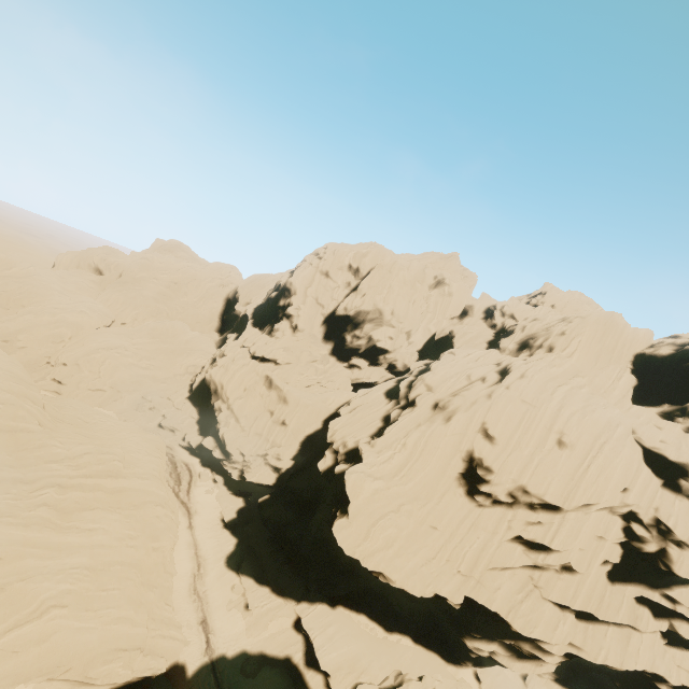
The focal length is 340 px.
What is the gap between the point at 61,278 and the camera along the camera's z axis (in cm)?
6431

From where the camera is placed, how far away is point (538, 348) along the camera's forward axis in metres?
40.0

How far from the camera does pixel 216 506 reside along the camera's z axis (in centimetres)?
4669

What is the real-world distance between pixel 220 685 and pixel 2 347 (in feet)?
172

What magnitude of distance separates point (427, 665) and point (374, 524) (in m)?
21.0

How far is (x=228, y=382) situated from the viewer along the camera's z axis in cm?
4775

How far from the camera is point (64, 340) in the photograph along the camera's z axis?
2093 inches

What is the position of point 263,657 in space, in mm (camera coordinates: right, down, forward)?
(-7963, 30639, 33750)

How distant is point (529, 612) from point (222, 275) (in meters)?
76.8

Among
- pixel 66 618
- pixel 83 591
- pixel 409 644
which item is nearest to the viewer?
pixel 66 618

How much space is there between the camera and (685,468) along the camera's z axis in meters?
28.5

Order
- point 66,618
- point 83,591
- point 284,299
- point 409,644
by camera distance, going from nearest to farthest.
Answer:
point 66,618 < point 83,591 < point 409,644 < point 284,299

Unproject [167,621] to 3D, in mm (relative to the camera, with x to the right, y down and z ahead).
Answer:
(-14587, 22833, 28375)

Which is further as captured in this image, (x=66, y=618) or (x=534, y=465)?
(x=534, y=465)

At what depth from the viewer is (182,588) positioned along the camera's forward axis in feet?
120

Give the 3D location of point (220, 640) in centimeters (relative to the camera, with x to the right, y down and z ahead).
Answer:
(-1236, 2938, 3425)

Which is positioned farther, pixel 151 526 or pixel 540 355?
pixel 540 355

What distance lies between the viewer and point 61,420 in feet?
114

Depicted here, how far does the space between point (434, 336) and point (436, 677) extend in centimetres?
4656

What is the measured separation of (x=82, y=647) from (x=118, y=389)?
37.8 metres

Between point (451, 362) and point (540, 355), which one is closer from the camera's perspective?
point (540, 355)

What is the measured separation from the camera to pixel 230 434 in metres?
46.4

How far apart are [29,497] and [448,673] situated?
42.2 metres
